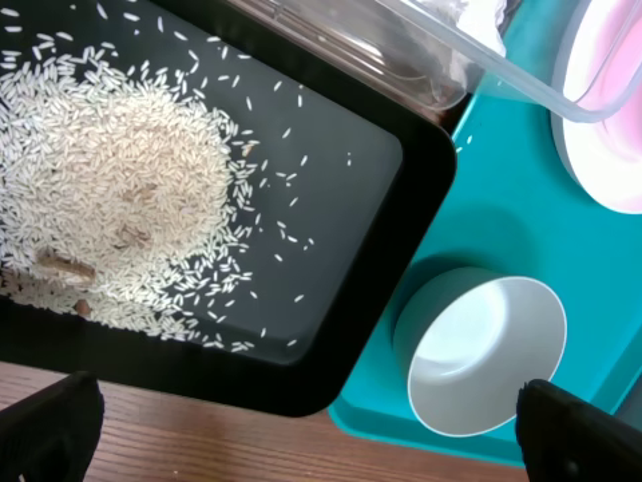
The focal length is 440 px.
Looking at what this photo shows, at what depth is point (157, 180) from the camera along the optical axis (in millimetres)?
227

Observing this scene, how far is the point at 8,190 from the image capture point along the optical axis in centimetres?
20.7

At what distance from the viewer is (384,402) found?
335mm

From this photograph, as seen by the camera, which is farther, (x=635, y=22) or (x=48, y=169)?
(x=48, y=169)

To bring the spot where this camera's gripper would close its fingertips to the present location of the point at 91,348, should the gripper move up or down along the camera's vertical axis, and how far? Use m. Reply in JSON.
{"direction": "down", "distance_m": 0.025}

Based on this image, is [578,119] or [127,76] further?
[127,76]

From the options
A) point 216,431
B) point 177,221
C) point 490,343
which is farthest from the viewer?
point 490,343

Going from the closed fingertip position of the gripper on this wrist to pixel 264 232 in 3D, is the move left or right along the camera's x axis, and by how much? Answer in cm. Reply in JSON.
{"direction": "left", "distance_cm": 3.1}

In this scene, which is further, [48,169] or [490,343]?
[490,343]

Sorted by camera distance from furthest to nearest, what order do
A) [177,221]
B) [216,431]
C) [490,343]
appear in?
[490,343]
[216,431]
[177,221]

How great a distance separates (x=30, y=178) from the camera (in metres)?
0.208

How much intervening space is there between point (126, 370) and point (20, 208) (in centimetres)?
9.9

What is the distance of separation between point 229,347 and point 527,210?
229 mm

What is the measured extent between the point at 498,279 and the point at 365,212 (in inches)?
3.55

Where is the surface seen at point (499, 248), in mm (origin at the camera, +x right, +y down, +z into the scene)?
(130, 5, 318)

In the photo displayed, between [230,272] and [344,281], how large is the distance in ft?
0.244

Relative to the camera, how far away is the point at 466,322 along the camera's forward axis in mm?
325

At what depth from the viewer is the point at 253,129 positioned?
235mm

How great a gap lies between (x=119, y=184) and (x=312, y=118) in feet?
0.357

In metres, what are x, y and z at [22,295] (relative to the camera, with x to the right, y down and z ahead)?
(-0.159, 0.029, 0.226)

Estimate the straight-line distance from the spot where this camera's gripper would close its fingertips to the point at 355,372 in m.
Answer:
0.231

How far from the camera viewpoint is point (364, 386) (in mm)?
324

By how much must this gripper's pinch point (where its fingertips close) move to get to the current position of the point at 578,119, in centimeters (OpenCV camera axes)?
(10.5, -8.2, 7.8)

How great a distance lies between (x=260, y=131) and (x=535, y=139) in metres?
0.188

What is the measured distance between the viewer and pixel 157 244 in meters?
0.238

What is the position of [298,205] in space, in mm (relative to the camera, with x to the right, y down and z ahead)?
(-13, -21, 259)

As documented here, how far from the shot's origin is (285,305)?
27.9cm
